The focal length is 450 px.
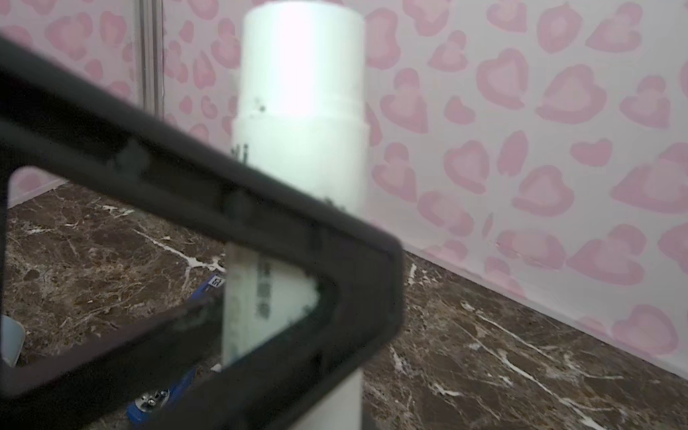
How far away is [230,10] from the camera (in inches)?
25.65

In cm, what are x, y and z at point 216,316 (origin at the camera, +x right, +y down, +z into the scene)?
(-2.6, 1.9, 9.2)

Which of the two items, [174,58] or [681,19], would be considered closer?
[681,19]

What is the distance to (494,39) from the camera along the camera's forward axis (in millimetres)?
523

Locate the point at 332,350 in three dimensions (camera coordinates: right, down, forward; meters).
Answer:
(-0.002, 0.018, 0.069)

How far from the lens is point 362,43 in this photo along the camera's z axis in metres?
0.078

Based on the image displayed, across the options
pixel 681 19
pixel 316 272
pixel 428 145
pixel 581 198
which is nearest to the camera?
pixel 316 272

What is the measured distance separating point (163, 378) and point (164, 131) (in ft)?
0.190

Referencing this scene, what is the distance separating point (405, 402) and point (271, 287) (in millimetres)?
418

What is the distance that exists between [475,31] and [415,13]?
74 mm

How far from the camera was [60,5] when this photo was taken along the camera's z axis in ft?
1.894

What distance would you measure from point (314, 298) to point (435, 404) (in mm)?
426

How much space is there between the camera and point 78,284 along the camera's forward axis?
0.478 metres

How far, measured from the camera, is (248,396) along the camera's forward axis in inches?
2.27

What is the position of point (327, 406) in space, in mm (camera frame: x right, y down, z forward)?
(-3, 27, 74)

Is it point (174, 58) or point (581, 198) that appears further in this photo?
point (174, 58)

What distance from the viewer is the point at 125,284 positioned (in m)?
0.492

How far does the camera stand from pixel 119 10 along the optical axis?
0.663 metres

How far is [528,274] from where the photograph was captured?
61.9cm

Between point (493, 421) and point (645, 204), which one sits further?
point (645, 204)

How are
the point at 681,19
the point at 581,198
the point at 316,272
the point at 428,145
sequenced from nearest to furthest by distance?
the point at 316,272 → the point at 681,19 → the point at 581,198 → the point at 428,145

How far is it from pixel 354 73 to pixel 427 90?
1.732 feet
